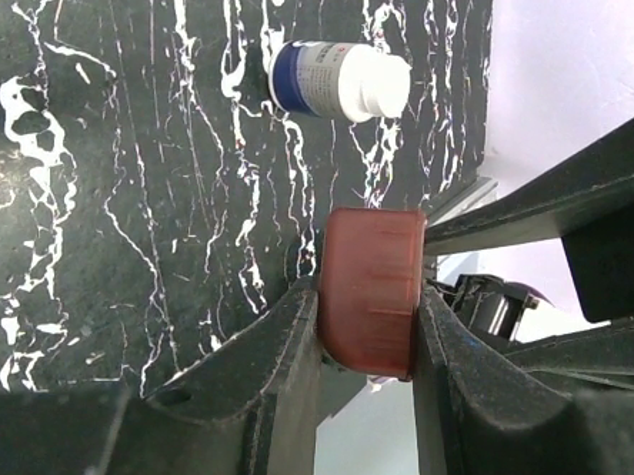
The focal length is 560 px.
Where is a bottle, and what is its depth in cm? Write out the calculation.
Position in the image: (357, 83)
Endpoints: (268, 73), (409, 88)
Size in pixels = sqrt((409 - 268)^2 + (88 - 73)^2) = 142 px
Real size ≈ 9.6 cm
Distance = focal length * real size / size in pixels = 560 * 9.6 / 142 = 37.9 cm
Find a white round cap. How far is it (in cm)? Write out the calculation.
Position in the image: (386, 87)
Endpoints: (386, 54), (386, 116)
Size in pixels = 116 - 54 = 62 px
Real size ≈ 3.8 cm
Distance = focal length * real size / size in pixels = 560 * 3.8 / 62 = 34.3 cm
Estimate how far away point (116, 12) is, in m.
0.282
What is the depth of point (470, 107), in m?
0.691
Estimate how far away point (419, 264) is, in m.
0.125
